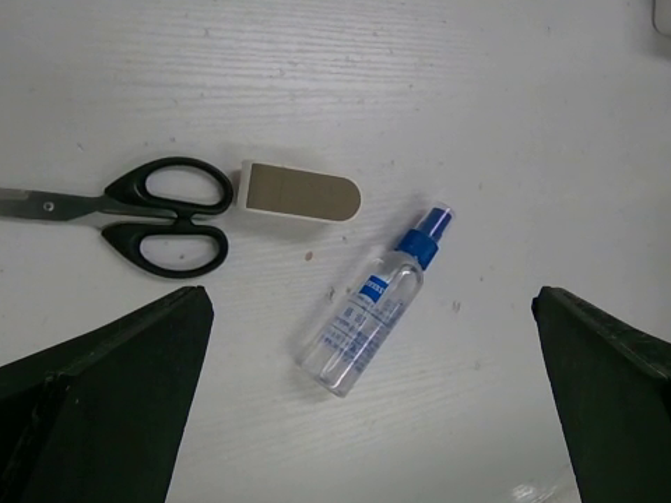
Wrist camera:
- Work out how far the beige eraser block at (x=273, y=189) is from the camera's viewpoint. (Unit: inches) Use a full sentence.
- The distance from the camera to the beige eraser block at (x=273, y=189) is 11.1 inches.
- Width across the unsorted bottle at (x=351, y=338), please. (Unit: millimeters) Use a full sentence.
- The estimated width of the unsorted bottle at (x=351, y=338) is 30 millimeters.
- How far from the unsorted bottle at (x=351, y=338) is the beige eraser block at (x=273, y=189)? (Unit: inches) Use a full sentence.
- The distance from the beige eraser block at (x=273, y=189) to the unsorted bottle at (x=351, y=338) is 3.7 inches.
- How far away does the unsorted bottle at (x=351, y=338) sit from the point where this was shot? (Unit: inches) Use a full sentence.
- The unsorted bottle at (x=351, y=338) is at a depth of 12.2 inches.
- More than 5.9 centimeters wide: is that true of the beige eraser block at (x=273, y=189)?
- No
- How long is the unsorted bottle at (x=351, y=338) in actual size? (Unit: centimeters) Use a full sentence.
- From one end to the other, the unsorted bottle at (x=351, y=338) is roughly 13.0 centimeters.
